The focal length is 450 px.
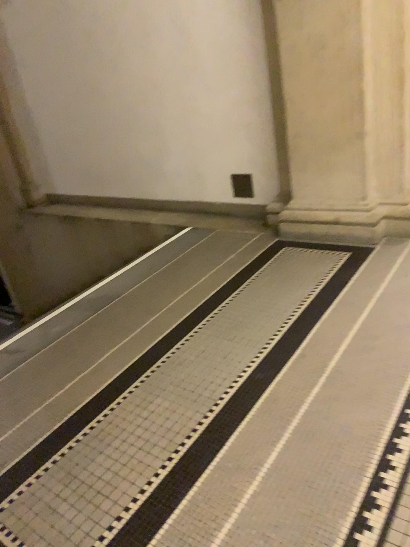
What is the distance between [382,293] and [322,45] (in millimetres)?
1546

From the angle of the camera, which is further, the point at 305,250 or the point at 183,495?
the point at 305,250

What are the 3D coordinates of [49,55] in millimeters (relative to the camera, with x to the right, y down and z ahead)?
(-1579, -2160, 4605)

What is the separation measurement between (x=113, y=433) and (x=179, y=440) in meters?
0.30

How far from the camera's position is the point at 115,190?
4922mm

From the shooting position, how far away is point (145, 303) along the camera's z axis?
2887 mm

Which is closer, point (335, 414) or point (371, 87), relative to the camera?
point (335, 414)

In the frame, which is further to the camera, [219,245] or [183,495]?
[219,245]

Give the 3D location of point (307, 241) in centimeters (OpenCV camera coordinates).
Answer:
(75, -19, 329)

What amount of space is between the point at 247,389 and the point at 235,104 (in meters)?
2.45

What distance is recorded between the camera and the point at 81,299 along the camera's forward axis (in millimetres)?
3121

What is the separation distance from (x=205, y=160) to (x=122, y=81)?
1.11 metres

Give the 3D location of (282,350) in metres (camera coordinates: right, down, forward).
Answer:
(0.38, 0.40, 2.18)

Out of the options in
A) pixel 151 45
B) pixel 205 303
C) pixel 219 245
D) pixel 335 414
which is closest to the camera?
pixel 335 414

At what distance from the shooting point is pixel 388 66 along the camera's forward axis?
9.06ft

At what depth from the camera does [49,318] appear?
9.59 ft

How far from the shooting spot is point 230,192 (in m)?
4.01

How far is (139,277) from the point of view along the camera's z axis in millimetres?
3262

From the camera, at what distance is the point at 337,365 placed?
6.61ft

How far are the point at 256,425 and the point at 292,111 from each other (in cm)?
216

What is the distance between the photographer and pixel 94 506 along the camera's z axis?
157cm

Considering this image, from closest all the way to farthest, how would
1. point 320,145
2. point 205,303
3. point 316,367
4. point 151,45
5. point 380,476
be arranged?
point 380,476, point 316,367, point 205,303, point 320,145, point 151,45

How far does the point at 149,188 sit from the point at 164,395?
293cm
